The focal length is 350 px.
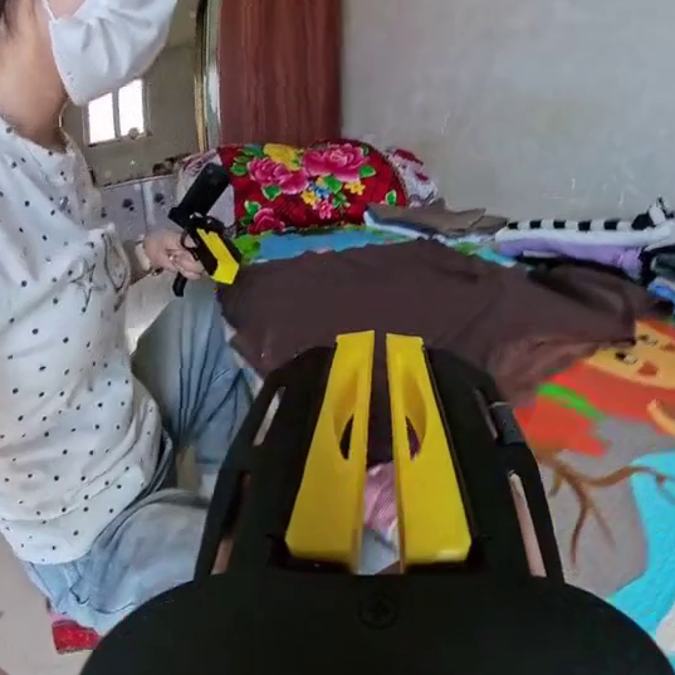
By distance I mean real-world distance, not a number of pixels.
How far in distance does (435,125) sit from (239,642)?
1.572 metres

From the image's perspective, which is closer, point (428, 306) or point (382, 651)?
point (382, 651)

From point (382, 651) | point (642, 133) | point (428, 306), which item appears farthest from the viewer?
point (642, 133)

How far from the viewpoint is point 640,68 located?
523 mm

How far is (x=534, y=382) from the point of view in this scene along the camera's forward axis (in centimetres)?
31.5

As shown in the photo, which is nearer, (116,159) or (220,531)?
(220,531)

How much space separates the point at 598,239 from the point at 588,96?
516mm

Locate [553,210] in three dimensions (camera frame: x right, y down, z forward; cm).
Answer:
(67.0, -40.3, 92.9)

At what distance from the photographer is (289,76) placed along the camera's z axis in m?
1.489

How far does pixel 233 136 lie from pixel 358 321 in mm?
1544

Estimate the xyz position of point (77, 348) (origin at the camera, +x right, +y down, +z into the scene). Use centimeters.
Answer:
(-26.3, 1.1, 30.4)

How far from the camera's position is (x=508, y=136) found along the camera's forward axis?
982mm

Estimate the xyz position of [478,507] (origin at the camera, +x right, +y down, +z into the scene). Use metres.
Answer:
(0.027, 0.034, 0.062)

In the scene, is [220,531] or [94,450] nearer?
[220,531]

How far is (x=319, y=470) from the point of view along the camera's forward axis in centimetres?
7.3

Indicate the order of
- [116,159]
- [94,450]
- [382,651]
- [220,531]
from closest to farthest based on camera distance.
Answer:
1. [382,651]
2. [220,531]
3. [94,450]
4. [116,159]

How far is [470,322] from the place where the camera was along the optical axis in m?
0.457

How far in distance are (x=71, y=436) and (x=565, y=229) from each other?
3.060ft

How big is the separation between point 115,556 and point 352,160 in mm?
1360

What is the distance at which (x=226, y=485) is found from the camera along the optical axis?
0.071 m

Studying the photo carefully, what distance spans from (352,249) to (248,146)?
81.3 cm

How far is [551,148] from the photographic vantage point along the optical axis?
86.6 cm

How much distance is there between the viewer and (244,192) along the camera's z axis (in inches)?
41.69
